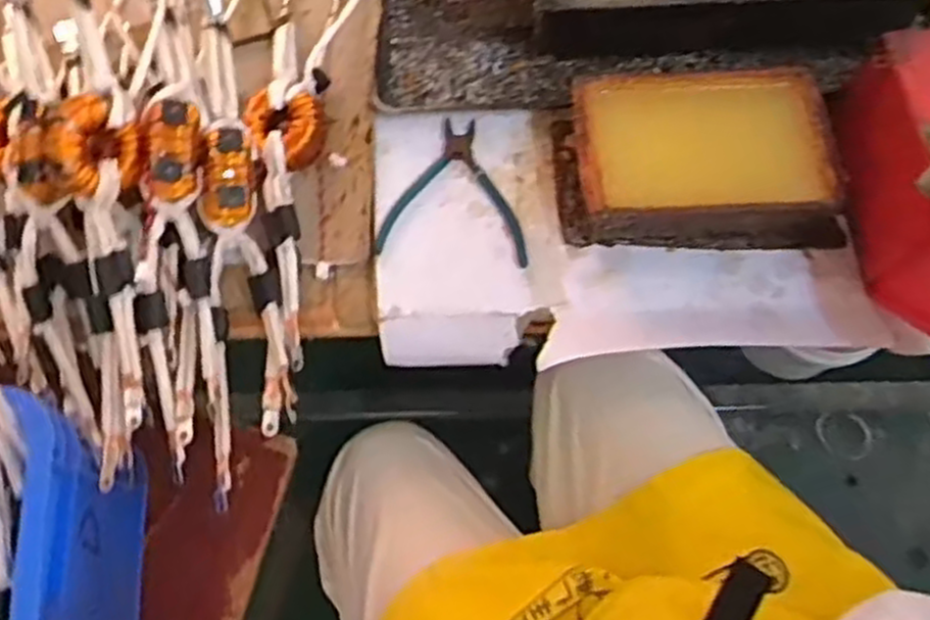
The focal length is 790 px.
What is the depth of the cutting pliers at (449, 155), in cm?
69.6
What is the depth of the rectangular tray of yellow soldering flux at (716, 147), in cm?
66.1
